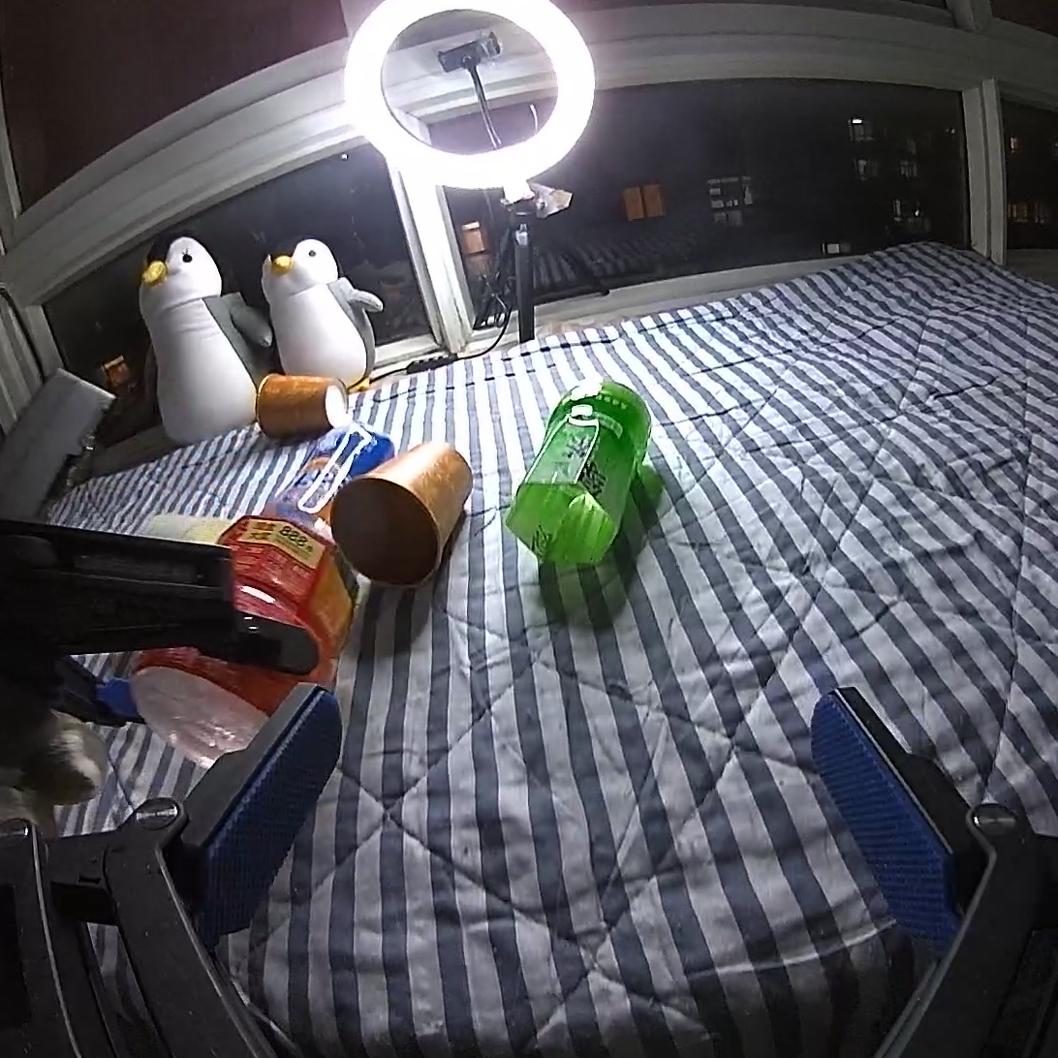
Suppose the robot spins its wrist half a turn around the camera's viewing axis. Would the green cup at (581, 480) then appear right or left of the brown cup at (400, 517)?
left
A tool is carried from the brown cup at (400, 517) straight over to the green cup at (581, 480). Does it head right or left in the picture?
right
